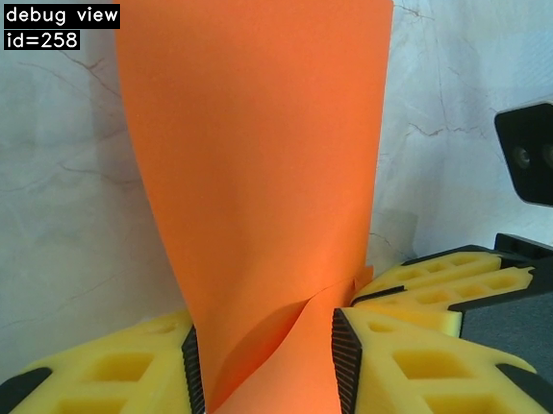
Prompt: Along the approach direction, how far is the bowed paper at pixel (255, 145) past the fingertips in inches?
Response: The bowed paper at pixel (255, 145): 1.2 in.

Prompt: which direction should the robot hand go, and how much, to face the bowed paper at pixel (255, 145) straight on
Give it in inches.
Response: Shift 0.2 in to the left and 1.4 in up.

